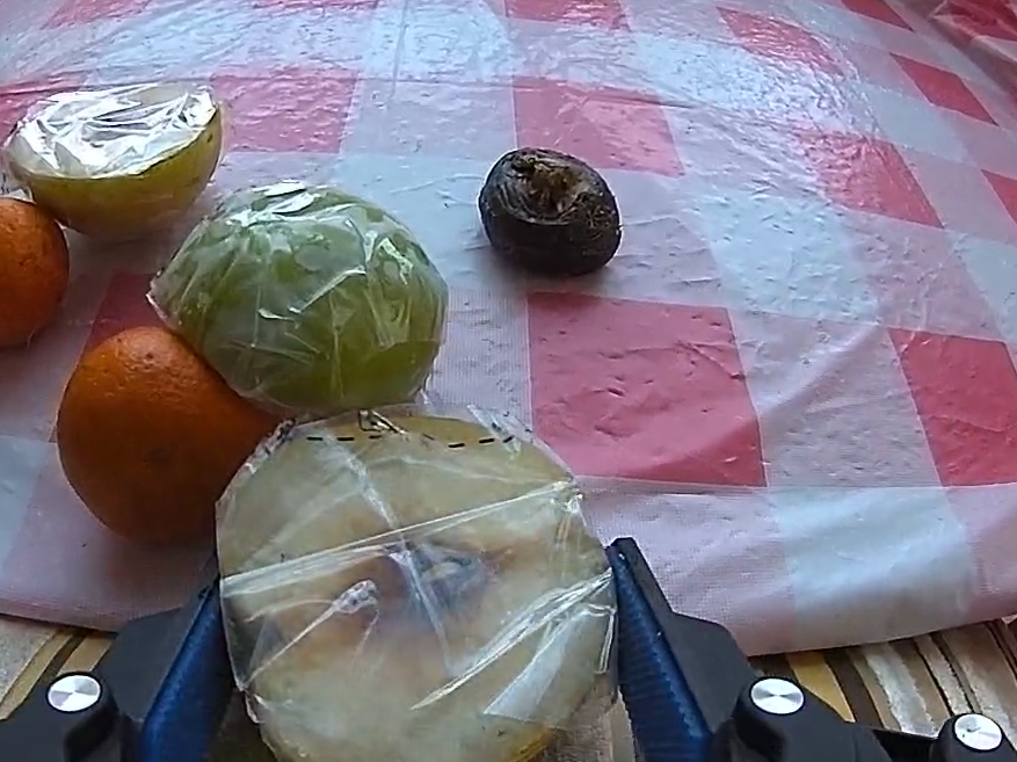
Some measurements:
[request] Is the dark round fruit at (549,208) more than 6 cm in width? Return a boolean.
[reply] false
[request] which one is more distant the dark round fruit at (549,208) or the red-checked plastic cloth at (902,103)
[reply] red-checked plastic cloth
